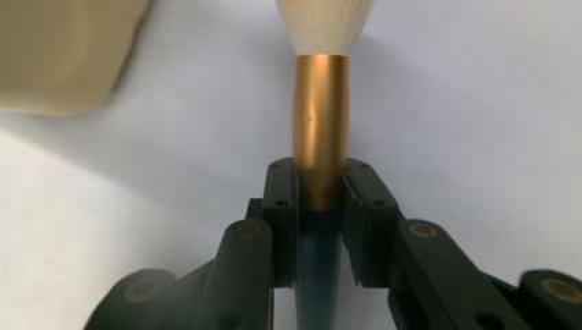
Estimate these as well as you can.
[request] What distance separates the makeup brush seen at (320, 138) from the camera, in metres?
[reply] 0.077
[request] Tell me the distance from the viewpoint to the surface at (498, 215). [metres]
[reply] 0.127
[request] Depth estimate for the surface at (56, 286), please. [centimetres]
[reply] 14.0
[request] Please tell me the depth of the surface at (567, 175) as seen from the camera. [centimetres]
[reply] 12.5
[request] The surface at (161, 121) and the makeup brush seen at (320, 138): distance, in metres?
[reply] 0.086
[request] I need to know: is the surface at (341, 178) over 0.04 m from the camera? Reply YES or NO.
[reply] YES.
